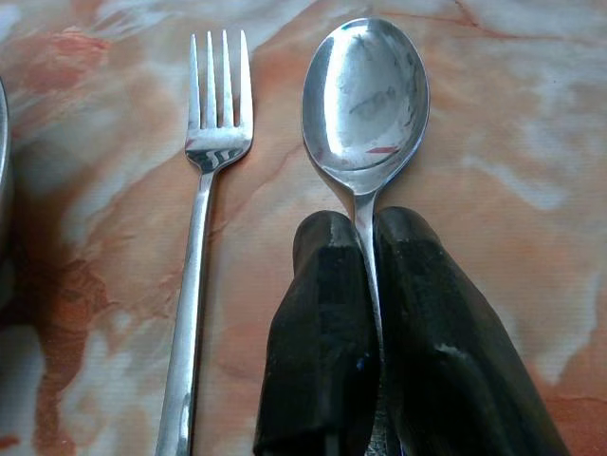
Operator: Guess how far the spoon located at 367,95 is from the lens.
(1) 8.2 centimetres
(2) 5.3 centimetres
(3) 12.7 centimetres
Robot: (3)
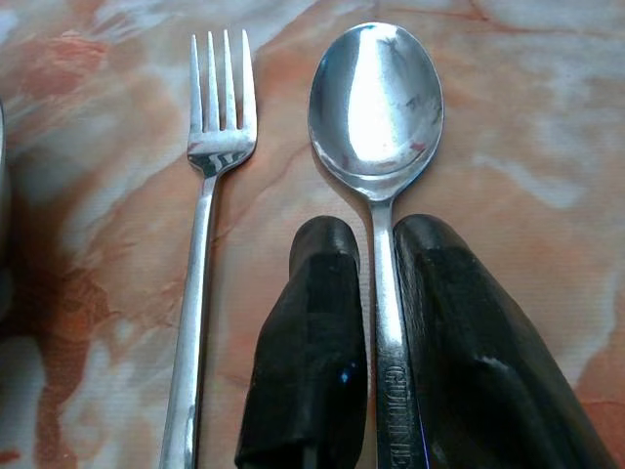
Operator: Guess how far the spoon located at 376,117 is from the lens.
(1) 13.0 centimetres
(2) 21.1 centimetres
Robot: (1)
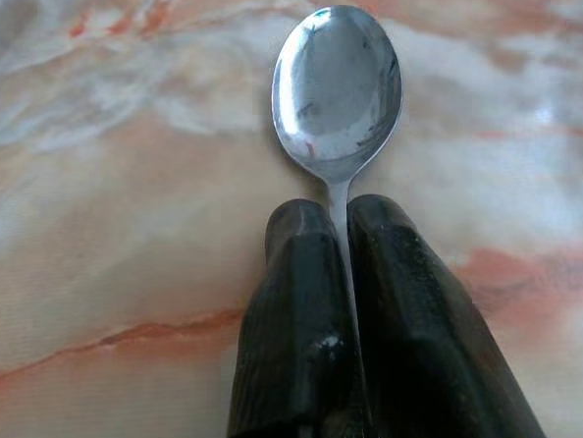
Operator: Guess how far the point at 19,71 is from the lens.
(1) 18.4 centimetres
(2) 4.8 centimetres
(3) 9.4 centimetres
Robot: (1)
